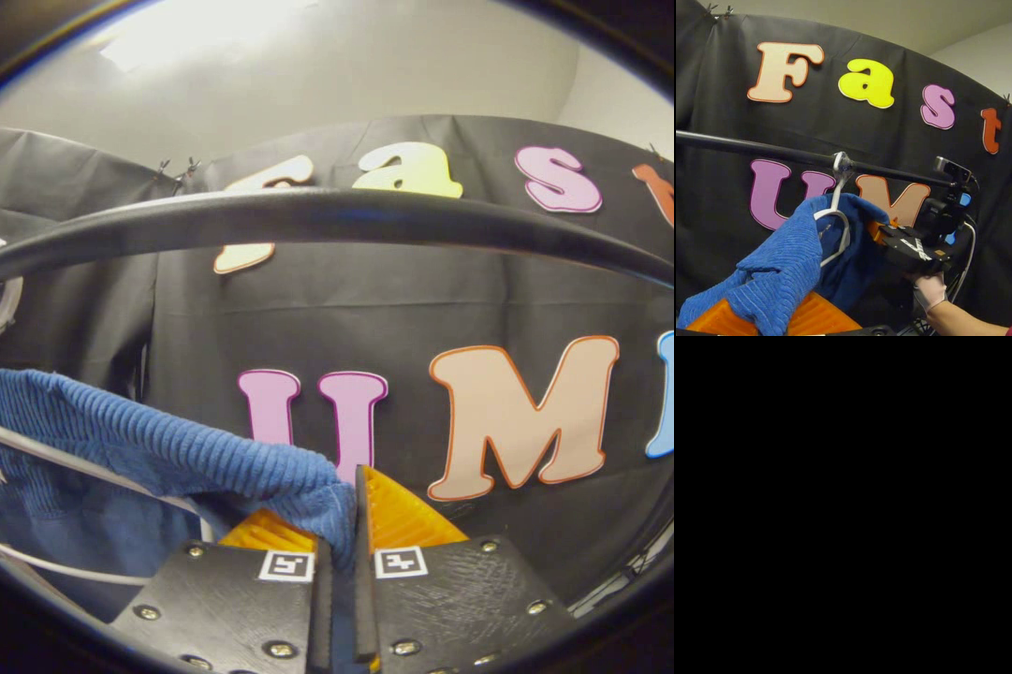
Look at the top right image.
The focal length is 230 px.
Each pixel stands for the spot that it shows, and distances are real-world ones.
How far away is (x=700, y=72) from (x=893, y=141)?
0.801m

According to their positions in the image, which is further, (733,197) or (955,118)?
(955,118)

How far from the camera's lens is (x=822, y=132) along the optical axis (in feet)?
2.554

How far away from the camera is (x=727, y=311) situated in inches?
3.12

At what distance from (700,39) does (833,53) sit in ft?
1.762

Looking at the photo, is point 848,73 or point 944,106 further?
point 944,106

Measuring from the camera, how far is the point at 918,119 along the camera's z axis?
871 millimetres

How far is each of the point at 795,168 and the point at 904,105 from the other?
515 mm

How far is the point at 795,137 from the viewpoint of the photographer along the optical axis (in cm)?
75.7

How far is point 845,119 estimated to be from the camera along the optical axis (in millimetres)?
797

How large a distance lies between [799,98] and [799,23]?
0.407 m

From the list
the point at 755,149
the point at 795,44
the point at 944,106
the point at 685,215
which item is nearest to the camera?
the point at 755,149

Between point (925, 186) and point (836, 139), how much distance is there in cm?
41.5

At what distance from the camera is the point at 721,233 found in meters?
0.700

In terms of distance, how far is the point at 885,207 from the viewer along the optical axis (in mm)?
816

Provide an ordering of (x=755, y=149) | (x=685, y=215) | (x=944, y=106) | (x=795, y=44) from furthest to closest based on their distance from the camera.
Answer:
(x=944, y=106), (x=795, y=44), (x=685, y=215), (x=755, y=149)

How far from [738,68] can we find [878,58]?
56.3 centimetres

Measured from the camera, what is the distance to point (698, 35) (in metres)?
0.594

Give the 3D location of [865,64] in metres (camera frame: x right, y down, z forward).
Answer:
(0.114, -0.457, 0.810)

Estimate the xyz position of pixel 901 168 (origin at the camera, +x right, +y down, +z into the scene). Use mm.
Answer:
(227, 2, 856)

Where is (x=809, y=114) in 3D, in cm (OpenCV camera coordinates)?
(-11.4, -21.4, 76.6)

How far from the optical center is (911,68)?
0.867m
